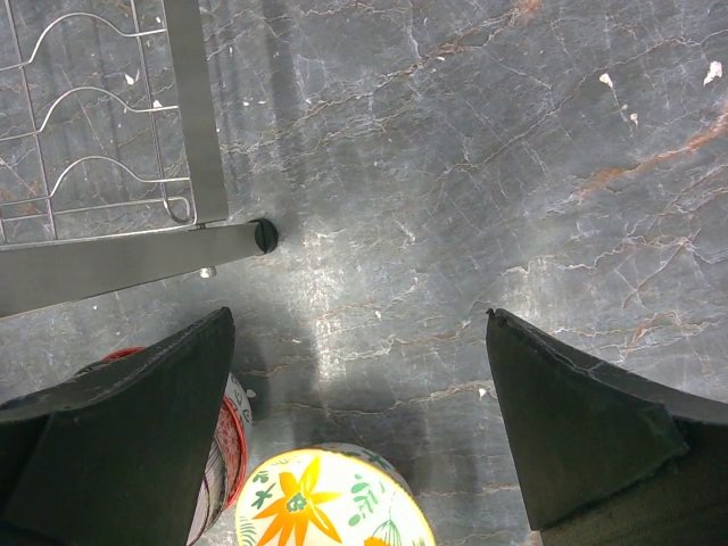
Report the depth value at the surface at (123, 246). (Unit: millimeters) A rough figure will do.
168
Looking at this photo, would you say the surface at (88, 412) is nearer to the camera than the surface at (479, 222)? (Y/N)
Y.
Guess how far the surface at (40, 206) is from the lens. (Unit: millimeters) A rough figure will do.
324
